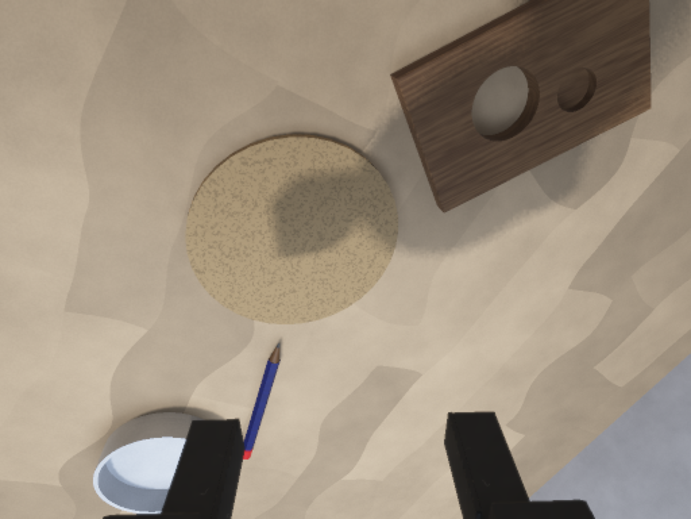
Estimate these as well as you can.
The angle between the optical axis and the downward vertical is 35 deg.
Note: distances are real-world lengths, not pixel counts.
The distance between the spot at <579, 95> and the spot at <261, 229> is 0.16 metres.
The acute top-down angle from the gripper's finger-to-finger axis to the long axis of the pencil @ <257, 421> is 71 deg.
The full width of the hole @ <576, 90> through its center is 0.02 metres.
